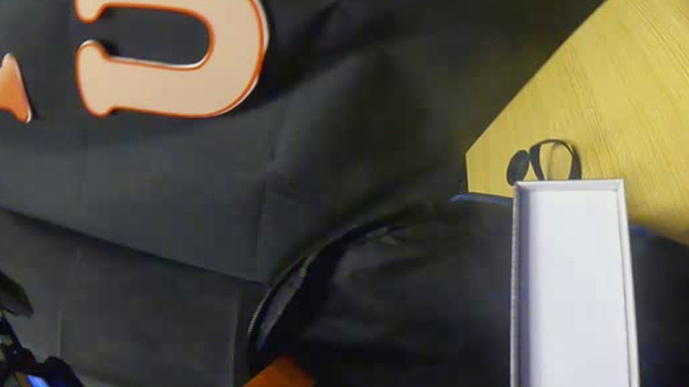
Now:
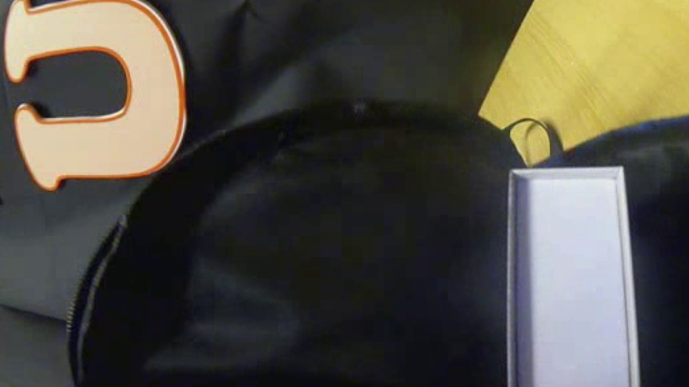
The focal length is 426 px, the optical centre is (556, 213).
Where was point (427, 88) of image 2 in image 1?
[468, 92]
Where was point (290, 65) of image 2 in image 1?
[357, 54]
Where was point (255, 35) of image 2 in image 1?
[337, 27]
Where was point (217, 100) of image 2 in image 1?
[287, 70]
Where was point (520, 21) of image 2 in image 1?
[557, 53]
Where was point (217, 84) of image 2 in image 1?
[292, 58]
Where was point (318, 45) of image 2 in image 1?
[388, 44]
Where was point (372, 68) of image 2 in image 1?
[427, 69]
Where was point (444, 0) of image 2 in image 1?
[502, 28]
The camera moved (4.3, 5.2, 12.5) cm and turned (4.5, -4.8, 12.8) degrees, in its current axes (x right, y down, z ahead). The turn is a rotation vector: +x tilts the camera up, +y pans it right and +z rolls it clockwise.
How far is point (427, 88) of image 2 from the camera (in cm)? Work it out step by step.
Same point in image 1: (468, 92)
Lens distortion: too large to triangulate
Estimated depth: about 50.2 cm
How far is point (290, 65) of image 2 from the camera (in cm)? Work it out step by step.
Same point in image 1: (357, 54)
Lens distortion: too large to triangulate
Estimated depth: about 37.5 cm
